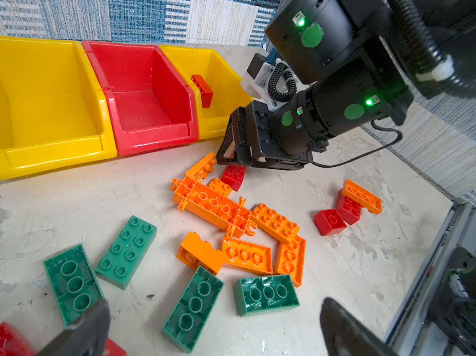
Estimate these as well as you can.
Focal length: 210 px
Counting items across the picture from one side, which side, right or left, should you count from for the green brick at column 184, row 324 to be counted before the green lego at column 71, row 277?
Right.
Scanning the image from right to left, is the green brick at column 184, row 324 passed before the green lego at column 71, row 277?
Yes.
